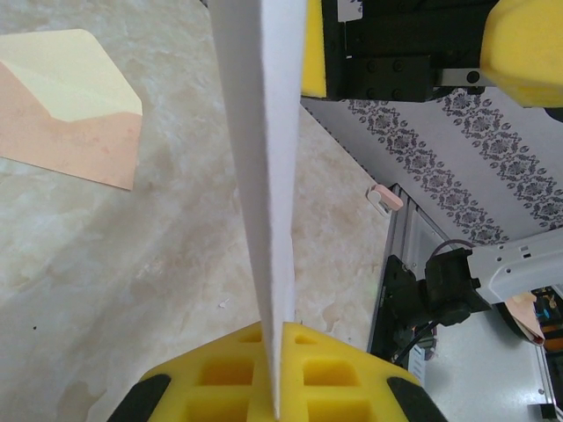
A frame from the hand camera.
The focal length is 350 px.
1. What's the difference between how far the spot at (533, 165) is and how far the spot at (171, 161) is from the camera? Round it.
23 cm
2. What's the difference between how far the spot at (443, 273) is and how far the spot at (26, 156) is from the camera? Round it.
15 cm
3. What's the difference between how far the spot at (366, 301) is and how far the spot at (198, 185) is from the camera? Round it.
10 cm
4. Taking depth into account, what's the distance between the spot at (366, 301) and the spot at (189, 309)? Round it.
29 cm
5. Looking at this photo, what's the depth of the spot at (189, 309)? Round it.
35 cm
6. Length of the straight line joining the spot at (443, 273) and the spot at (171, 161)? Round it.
39 cm
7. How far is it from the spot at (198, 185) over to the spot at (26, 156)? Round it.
18 cm
